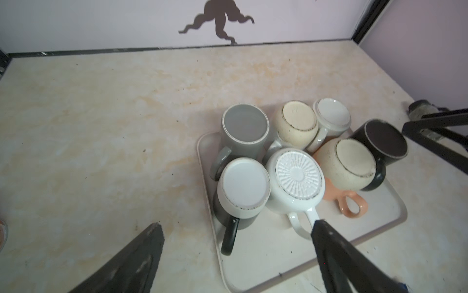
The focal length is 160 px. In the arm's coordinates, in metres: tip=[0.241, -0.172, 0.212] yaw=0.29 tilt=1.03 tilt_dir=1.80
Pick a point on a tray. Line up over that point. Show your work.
Tray: pixel (272, 254)
Going straight down, the gripper lands at: (222, 242)
Gap right in the image: about 0.085 m
Gap up in the image: about -0.015 m
Image right, in the arm's axes = (cos(yaw), sin(yaw)) = (cos(0.29), sin(0.29)) = (0.958, 0.286)
Image up, in the arm's axes = (-sin(yaw), cos(yaw)) = (-0.286, 0.958)
Move = gap right * image right + gap up * image up = 0.085 * (0.958, 0.286) + (-0.015) * (-0.286, 0.958) = (0.086, 0.010) m
Goal = tip + move = (0.241, -0.172) + (0.086, 0.010) = (0.327, -0.162) m
Length of the move = sqrt(0.086^2 + 0.010^2) = 0.087 m
Lined up before the move (within 0.02 m)? 0.087 >= 0.02, so no
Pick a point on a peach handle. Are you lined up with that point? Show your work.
Peach handle: pixel (348, 193)
Going straight down, the gripper lands at: (222, 242)
Gap right in the image: about 0.216 m
Gap up in the image: about 0.068 m
Image right, in the arm's axes = (cos(yaw), sin(yaw)) = (cos(0.29), sin(0.29)) = (0.958, 0.286)
Image up, in the arm's axes = (-sin(yaw), cos(yaw)) = (-0.286, 0.958)
Move = gap right * image right + gap up * image up = 0.216 * (0.958, 0.286) + 0.068 * (-0.286, 0.958) = (0.187, 0.127) m
Goal = tip + move = (0.241, -0.172) + (0.187, 0.127) = (0.428, -0.045) m
Length of the move = sqrt(0.187^2 + 0.127^2) = 0.226 m
Lined up (within 0.02 m)? 0.226 >= 0.02, so no
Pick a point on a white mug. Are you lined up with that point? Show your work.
White mug: pixel (296, 175)
Going straight down, the gripper lands at: (222, 242)
Gap right in the image: about 0.109 m
Gap up in the image: about 0.081 m
Image right, in the arm's axes = (cos(yaw), sin(yaw)) = (cos(0.29), sin(0.29)) = (0.958, 0.286)
Image up, in the arm's axes = (-sin(yaw), cos(yaw)) = (-0.286, 0.958)
Move = gap right * image right + gap up * image up = 0.109 * (0.958, 0.286) + 0.081 * (-0.286, 0.958) = (0.081, 0.109) m
Goal = tip + move = (0.241, -0.172) + (0.081, 0.109) = (0.322, -0.063) m
Length of the move = sqrt(0.081^2 + 0.109^2) = 0.136 m
Lined up (within 0.02 m)? 0.136 >= 0.02, so no
